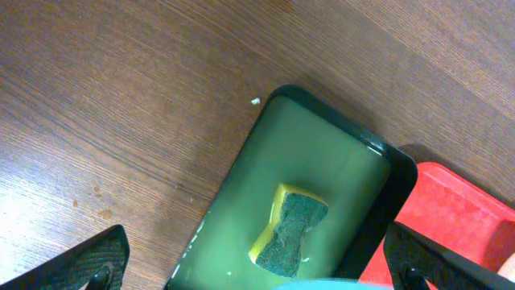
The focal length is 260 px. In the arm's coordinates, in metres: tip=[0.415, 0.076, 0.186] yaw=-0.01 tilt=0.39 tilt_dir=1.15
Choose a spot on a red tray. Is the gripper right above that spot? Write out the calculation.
Red tray: at (451, 212)
Where the gripper would land: (228, 158)
Offset right in the image ≈ 0.295 m
Offset up in the image ≈ -0.076 m
Image right, in the arm's axes = (cos(yaw), sin(yaw)) = (cos(-0.01), sin(-0.01)) = (1.000, -0.010)
Image up, in the arm's axes = (-sin(yaw), cos(yaw)) = (0.010, 1.000)
Move = offset right · image right + offset up · image up = 0.295 · (1.000, -0.010) + (-0.076) · (0.010, 1.000) = (0.294, -0.079) m
Goal = tip + move = (0.415, 0.076) + (0.294, -0.079) = (0.709, -0.003) m
Distance to move = √(0.294² + (-0.079)²) = 0.304 m
Lined up (within 0.02 m)? 0.304 ≥ 0.02, so no
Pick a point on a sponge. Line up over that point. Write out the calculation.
Sponge: at (299, 208)
Where the gripper would land: (228, 158)
Offset right in the image ≈ 0.075 m
Offset up in the image ≈ -0.051 m
Image right, in the arm's axes = (cos(yaw), sin(yaw)) = (cos(-0.01), sin(-0.01)) = (1.000, -0.010)
Image up, in the arm's axes = (-sin(yaw), cos(yaw)) = (0.010, 1.000)
Move = offset right · image right + offset up · image up = 0.075 · (1.000, -0.010) + (-0.051) · (0.010, 1.000) = (0.074, -0.052) m
Goal = tip + move = (0.415, 0.076) + (0.074, -0.052) = (0.489, 0.024) m
Distance to move = √(0.074² + (-0.052)²) = 0.090 m
Lined up already (within 0.02 m)? 0.090 ≥ 0.02, so no
